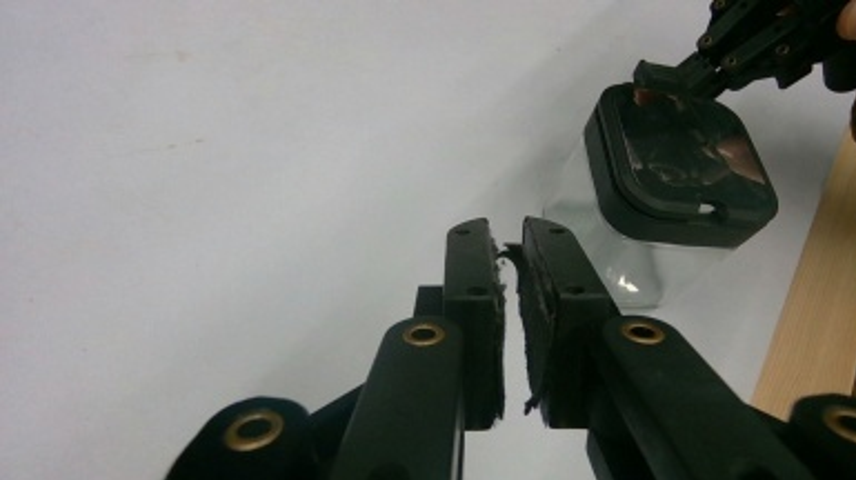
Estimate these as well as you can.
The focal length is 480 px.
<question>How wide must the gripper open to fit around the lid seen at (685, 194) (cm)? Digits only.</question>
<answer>7.7</answer>
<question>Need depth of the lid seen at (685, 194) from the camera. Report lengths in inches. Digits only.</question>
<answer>7.6</answer>
